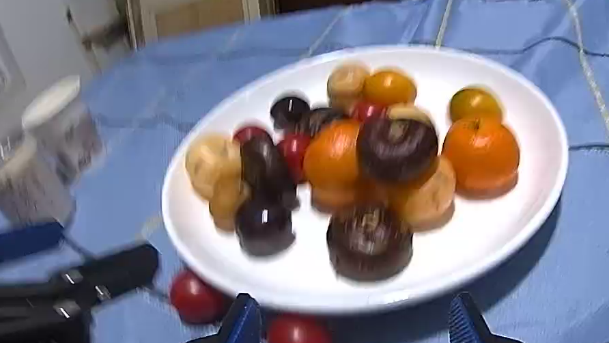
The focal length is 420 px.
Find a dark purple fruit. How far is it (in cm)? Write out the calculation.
Pixel: (371, 243)
Opposite edges: (327, 242), (412, 242)
Size in pixels = 412 - 327 = 85 px
Physical size ≈ 4.1 cm
Depth = focal length · physical size / size in pixels = 420 · 4.1 / 85 = 20.3 cm
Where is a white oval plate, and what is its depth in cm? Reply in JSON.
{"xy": [484, 231], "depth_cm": 21.6}
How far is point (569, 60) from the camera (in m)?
0.347
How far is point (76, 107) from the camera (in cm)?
32.7
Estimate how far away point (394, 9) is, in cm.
51.9
